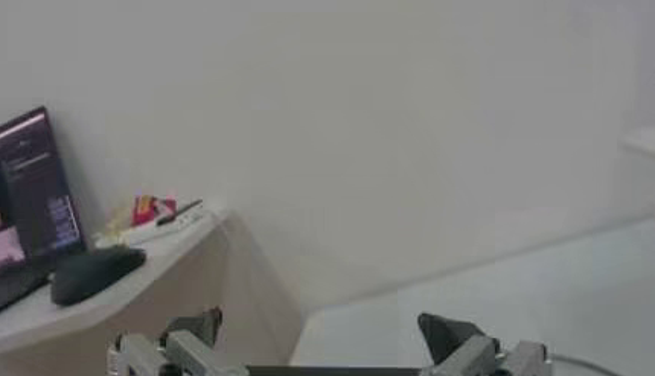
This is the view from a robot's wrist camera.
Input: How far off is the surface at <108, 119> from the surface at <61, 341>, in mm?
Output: 439 mm
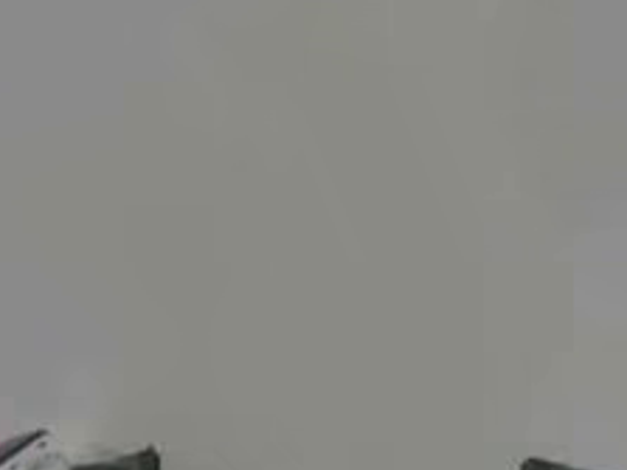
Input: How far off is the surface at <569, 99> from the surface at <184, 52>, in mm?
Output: 280 mm
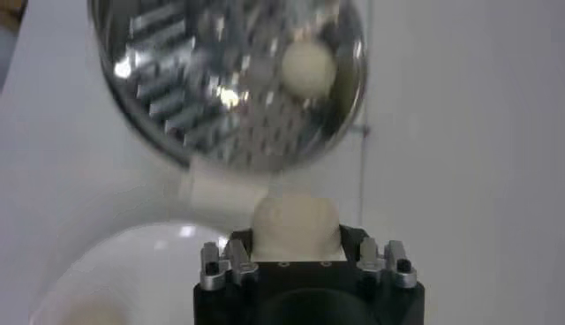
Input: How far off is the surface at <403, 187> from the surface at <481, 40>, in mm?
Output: 304 mm
